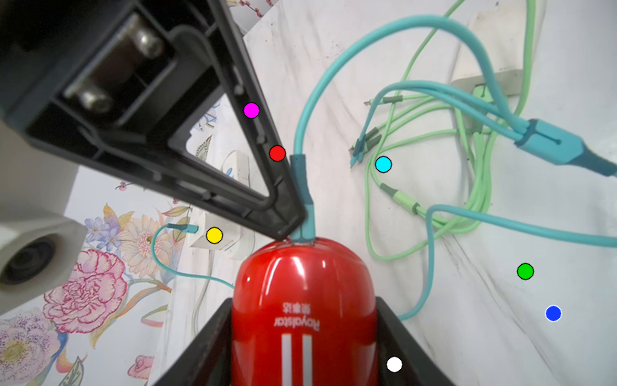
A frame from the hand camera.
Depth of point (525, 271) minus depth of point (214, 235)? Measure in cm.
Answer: -16.0
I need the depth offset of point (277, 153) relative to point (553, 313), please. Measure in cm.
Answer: -5.3
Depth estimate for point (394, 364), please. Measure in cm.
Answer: 7.1
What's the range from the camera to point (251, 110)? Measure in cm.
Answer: 6.9
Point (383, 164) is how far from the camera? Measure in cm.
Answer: 22.3
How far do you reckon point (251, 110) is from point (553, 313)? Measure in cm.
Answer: 19.3
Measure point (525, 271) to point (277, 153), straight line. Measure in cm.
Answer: 17.3
